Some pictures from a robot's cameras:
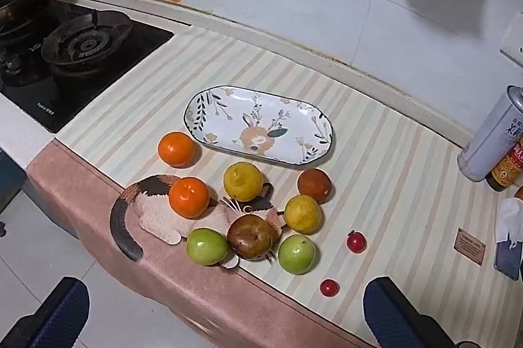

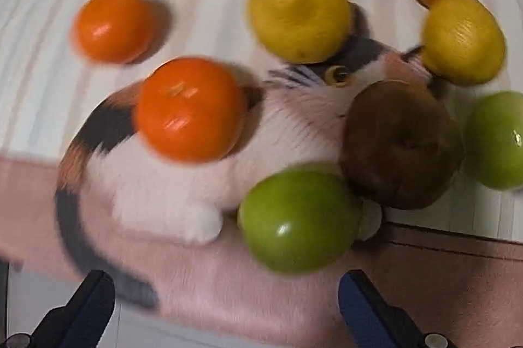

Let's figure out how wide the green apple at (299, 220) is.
approximately 54 millimeters
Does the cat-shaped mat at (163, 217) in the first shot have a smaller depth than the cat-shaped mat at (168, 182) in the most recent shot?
no
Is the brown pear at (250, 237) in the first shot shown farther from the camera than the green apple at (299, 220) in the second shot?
yes
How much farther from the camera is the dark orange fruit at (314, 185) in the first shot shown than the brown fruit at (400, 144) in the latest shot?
383 millimeters
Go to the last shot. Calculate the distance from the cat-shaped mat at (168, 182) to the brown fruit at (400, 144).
approximately 137 millimeters
